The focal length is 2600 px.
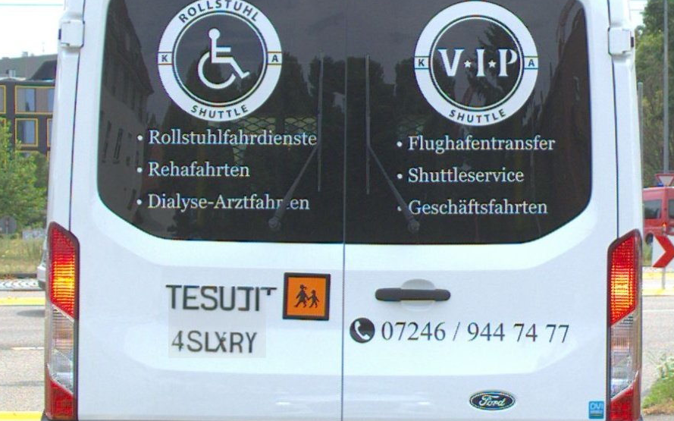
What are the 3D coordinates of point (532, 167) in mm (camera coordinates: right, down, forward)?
(614, -135, 8151)

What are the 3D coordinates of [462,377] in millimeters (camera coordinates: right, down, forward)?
(385, 506, 7931)

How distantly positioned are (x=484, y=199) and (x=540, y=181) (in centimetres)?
20

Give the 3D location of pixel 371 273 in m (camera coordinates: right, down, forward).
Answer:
(0.11, 0.19, 7.96)

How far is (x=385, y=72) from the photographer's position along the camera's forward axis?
799cm

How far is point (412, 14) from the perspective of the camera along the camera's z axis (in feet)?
26.4

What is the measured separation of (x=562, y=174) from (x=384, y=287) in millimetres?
755

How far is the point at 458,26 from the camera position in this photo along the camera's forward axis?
8.06 metres

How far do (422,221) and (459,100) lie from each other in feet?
1.35

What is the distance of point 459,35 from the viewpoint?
803 cm

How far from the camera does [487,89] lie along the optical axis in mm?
8140

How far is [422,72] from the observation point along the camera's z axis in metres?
7.98

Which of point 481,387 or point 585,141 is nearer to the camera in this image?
point 481,387

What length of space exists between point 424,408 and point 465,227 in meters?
0.57

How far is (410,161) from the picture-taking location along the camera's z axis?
314 inches

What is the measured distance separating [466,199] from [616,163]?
47 cm

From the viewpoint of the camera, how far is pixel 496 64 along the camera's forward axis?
26.4ft

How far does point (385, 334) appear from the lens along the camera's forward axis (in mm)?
7954

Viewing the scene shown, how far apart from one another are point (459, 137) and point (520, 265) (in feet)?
1.42
